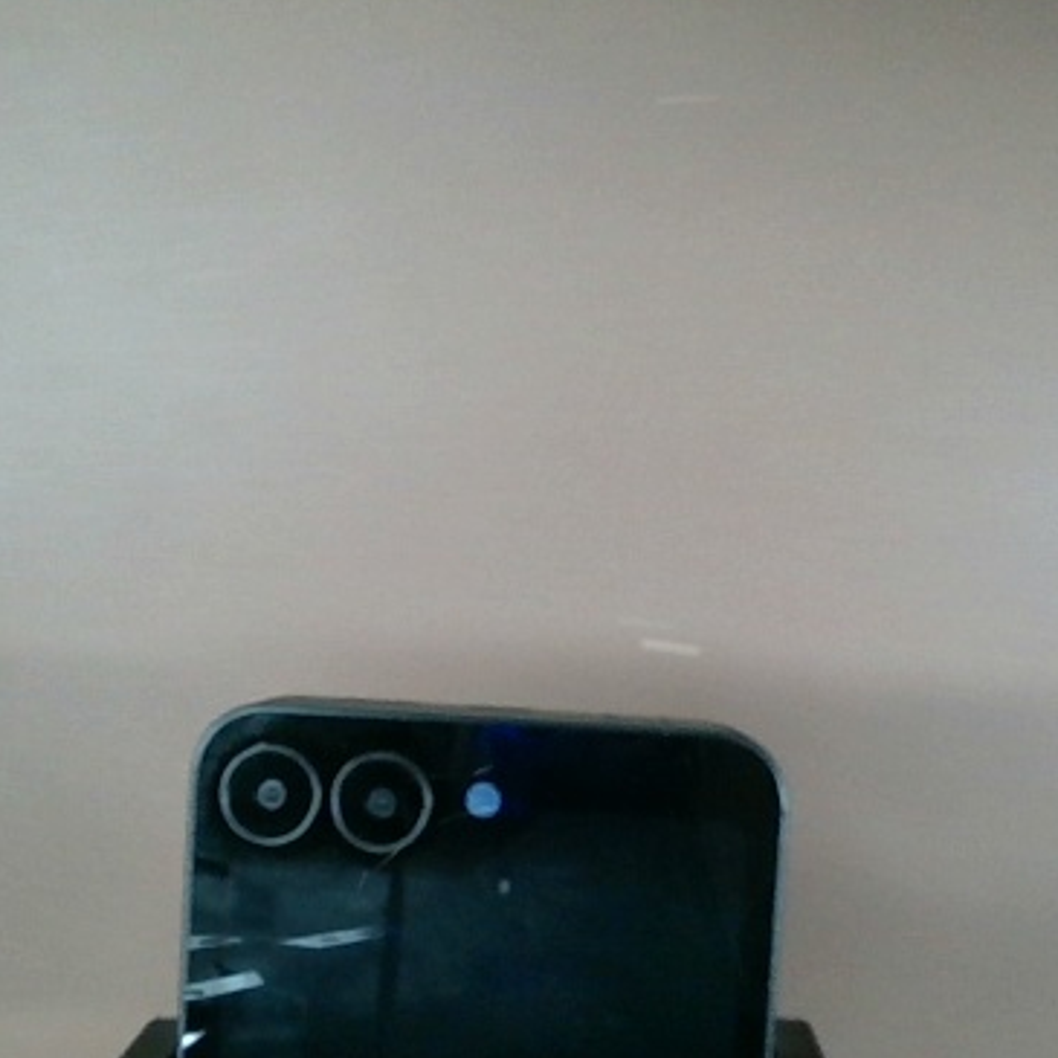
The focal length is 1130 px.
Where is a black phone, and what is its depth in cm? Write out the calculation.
Pixel: (479, 978)
Edge pixels: (183, 1020), (765, 1048)
Apparent size = sqrt((765 - 183)**2 + (1048 - 1020)**2) = 583 px
Actual size ~ 7.5 cm
Distance from the camera = focal length * actual size / apparent size = 1130 * 7.5 / 583 = 14.5 cm
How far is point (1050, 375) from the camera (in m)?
0.288
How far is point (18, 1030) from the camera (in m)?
0.277
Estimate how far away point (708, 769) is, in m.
0.145
